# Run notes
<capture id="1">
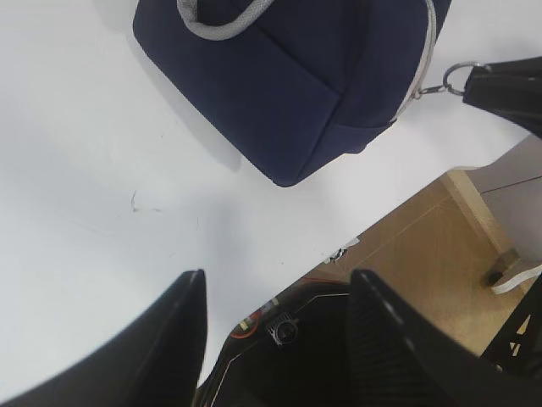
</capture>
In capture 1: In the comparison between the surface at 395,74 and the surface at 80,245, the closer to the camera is the surface at 395,74.
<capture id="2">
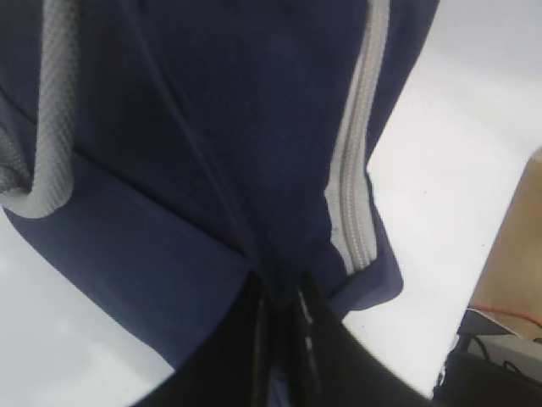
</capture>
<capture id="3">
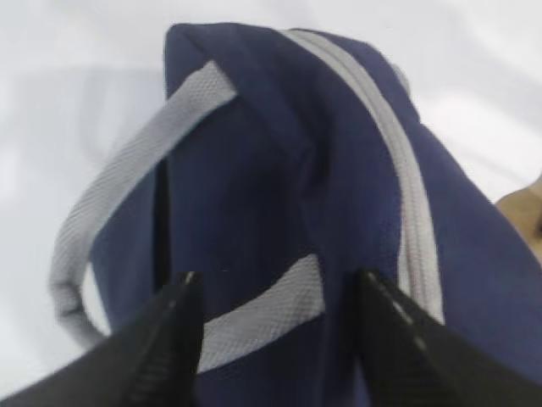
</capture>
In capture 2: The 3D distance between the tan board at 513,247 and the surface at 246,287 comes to 116cm.
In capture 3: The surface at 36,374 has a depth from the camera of 29cm.
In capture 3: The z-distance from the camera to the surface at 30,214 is 32cm.
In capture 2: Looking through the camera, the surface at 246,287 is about 10cm away.
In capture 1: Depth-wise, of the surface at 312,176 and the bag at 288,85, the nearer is the bag at 288,85.
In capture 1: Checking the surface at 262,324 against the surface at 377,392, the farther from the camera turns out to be the surface at 262,324.
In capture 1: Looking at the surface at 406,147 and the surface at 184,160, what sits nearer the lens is the surface at 184,160.
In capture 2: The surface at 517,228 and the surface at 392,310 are 99cm apart.
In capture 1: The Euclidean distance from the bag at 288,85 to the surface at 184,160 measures 16cm.
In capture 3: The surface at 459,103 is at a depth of 40cm.
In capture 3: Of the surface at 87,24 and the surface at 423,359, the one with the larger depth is the surface at 87,24.
